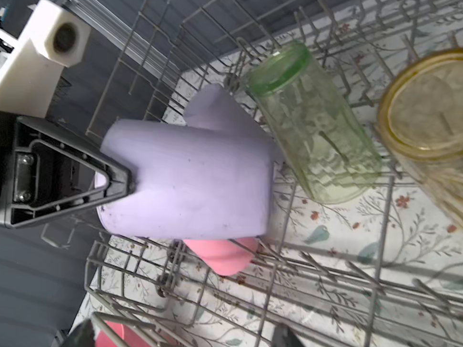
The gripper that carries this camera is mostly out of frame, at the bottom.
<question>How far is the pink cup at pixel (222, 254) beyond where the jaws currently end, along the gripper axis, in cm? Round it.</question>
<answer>Close to 23 cm.</answer>
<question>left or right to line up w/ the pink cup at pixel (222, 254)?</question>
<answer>Right!</answer>
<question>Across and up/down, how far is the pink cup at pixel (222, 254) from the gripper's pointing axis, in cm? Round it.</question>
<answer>It's 4 cm to the right and 17 cm down.</answer>
